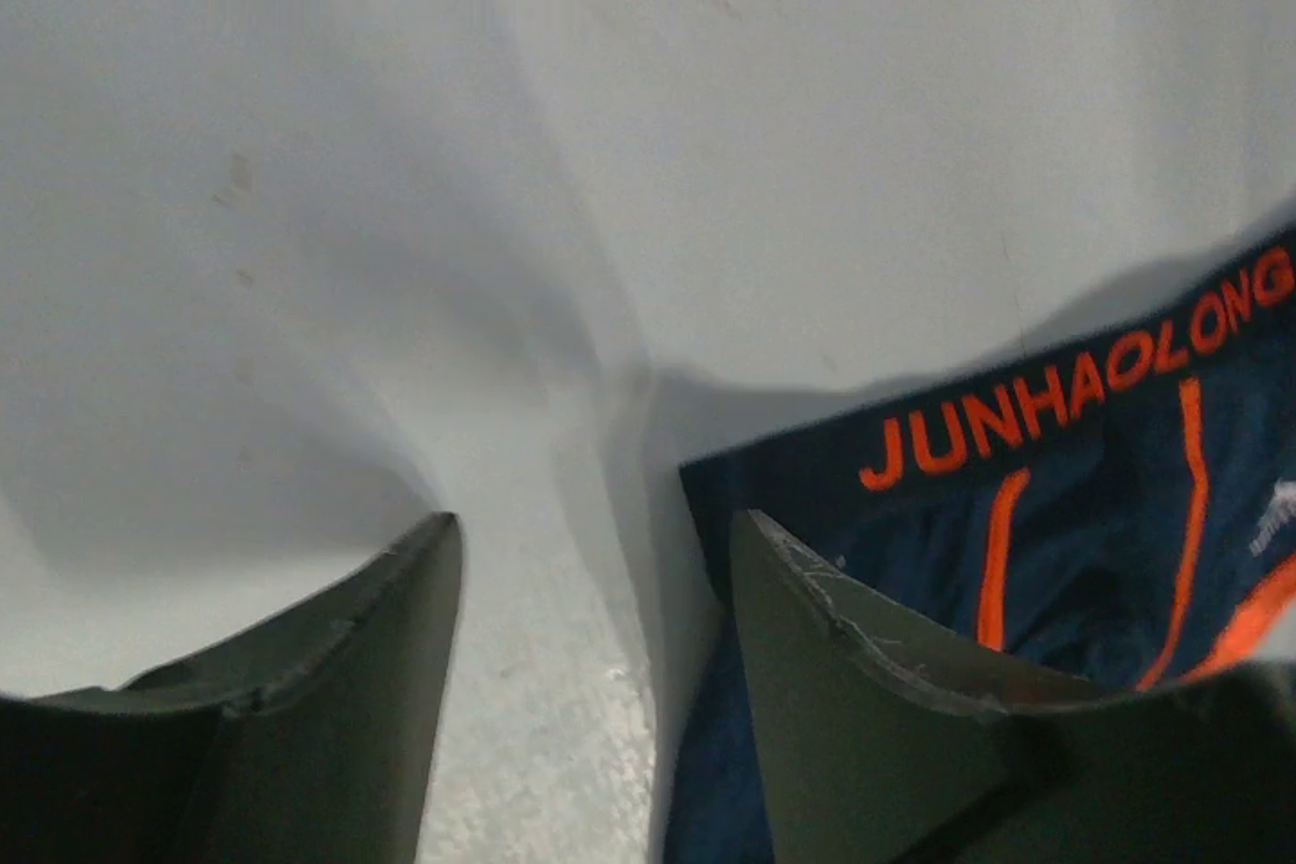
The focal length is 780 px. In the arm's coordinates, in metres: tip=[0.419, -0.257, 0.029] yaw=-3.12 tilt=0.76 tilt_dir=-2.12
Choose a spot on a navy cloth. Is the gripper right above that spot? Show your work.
Navy cloth: pixel (1086, 503)
Going straight down, the gripper lands at: (555, 505)
Offset right in the picture ≈ 0.175 m
Offset up in the picture ≈ -0.026 m
Picture right, in the arm's axes = (cos(yaw), sin(yaw)) = (cos(-3.12), sin(-3.12)) = (-1.000, -0.022)
Picture up, in the arm's axes = (-sin(yaw), cos(yaw)) = (0.022, -1.000)
Move = offset right × picture right + offset up × picture up = 0.175 × (-1.000, -0.022) + (-0.026) × (0.022, -1.000) = (-0.176, 0.022) m
Target = tip + move = (0.419, -0.257) + (-0.176, 0.022) = (0.243, -0.235) m
Distance to move = √((-0.176)² + 0.022²) = 0.177 m
Lined up (within 0.02 m)? 0.177 ≥ 0.02, so no
